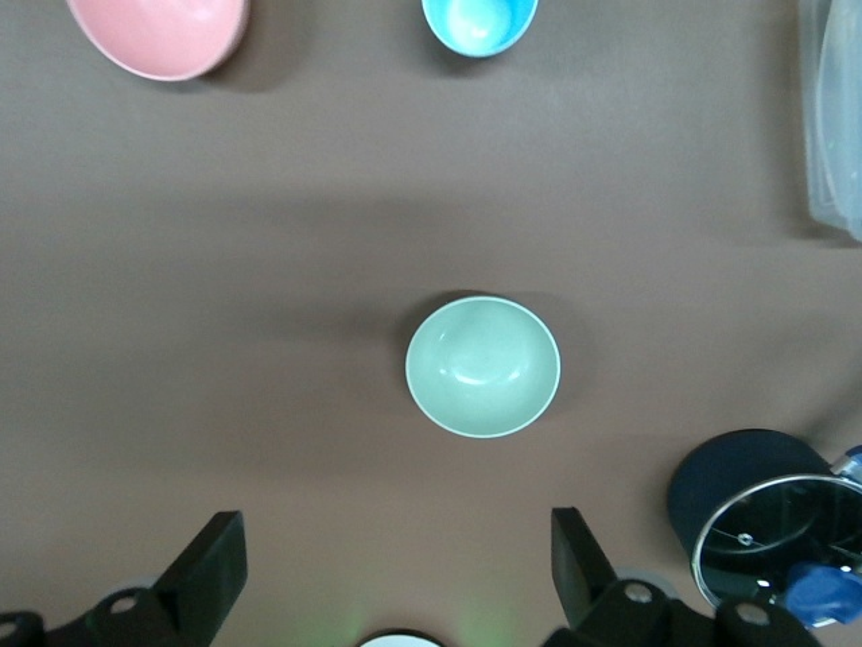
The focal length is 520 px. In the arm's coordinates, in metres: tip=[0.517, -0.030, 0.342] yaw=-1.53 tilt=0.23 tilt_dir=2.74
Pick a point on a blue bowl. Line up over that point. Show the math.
Blue bowl: at (477, 27)
Spot straight below the gripper: (454, 274)
Error right in the picture ≈ 0.019 m
Error up in the picture ≈ 0.201 m
Picture right, in the arm's axes = (cos(yaw), sin(yaw)) = (cos(-1.53), sin(-1.53)) = (0.041, -0.999)
Picture up, in the arm's axes = (-sin(yaw), cos(yaw)) = (0.999, 0.041)
Move = error right · picture right + error up · picture up = 0.019 · (0.041, -0.999) + 0.201 · (0.999, 0.041) = (0.202, -0.011) m
Goal = tip + move = (0.517, -0.030) + (0.202, -0.011) = (0.719, -0.041) m
Length of the move = √(0.202² + (-0.011)²) = 0.202 m
Lined up before the move (within 0.02 m)? 0.202 ≥ 0.02, so no
